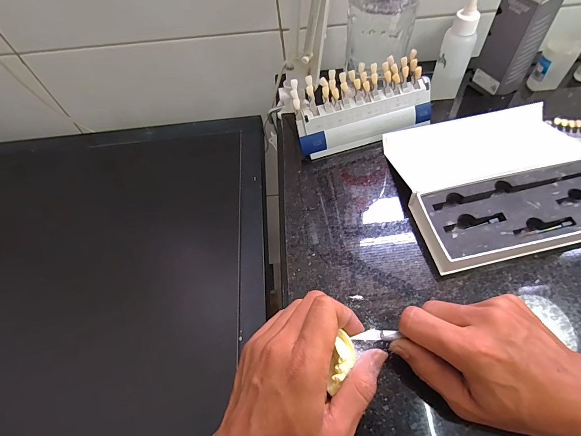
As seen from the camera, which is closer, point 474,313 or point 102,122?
point 474,313

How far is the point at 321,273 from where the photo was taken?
332 millimetres

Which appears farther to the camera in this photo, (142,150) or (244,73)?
(142,150)

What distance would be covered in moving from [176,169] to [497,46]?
70.0 centimetres

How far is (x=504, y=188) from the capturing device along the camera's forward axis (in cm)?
34.2

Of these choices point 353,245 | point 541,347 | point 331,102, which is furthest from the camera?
point 331,102

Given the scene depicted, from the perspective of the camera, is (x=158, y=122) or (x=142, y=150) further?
(x=142, y=150)

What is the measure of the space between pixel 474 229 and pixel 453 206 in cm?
4.3

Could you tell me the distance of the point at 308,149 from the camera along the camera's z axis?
40.6cm

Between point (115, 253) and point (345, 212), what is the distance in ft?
1.88

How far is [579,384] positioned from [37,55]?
0.78 m

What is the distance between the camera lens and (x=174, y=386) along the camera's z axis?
76.1 centimetres

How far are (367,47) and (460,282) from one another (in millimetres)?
295

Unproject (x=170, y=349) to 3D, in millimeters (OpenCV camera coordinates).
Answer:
(-275, 304, 779)

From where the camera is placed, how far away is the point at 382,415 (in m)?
0.26

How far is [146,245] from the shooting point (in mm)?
787

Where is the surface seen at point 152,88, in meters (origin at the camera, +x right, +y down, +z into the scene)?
(-0.260, -0.245, 0.663)

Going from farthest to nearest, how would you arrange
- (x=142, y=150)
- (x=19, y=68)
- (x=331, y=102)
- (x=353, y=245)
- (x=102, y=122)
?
(x=142, y=150)
(x=102, y=122)
(x=19, y=68)
(x=331, y=102)
(x=353, y=245)

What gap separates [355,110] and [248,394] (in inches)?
12.66

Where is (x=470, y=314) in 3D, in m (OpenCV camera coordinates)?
(0.132, 0.071, 0.228)

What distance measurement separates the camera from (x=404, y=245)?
33.9 cm

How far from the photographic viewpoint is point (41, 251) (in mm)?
629

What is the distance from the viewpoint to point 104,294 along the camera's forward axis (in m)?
0.70
